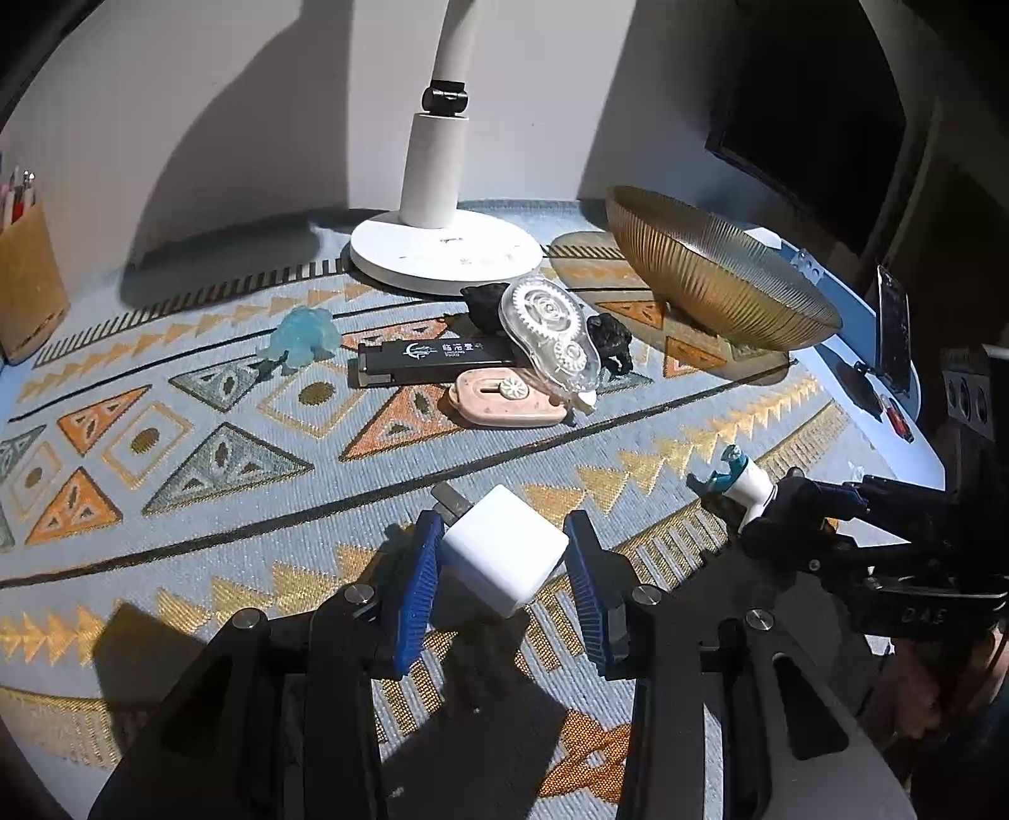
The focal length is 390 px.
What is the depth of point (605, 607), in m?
0.073
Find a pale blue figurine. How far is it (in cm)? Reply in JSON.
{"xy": [306, 334], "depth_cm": 17.9}
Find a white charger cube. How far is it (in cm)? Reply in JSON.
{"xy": [502, 547], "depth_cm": 10.2}
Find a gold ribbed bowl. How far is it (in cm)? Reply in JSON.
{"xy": [730, 283], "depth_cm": 21.9}
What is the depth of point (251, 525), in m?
0.123
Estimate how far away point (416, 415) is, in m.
0.177
